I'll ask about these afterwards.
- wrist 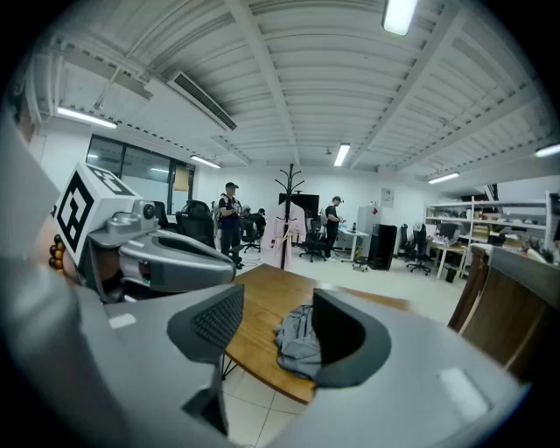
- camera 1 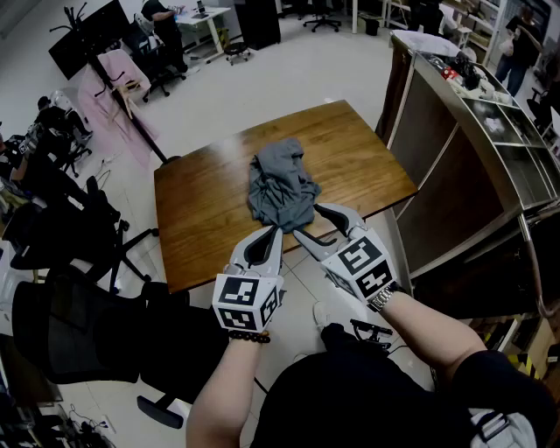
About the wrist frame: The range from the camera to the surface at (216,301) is 63 millimetres.
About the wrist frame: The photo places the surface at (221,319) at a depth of 65 millimetres.
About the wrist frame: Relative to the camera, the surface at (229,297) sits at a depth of 74 millimetres.
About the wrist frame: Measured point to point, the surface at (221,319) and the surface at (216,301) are 15 millimetres apart.
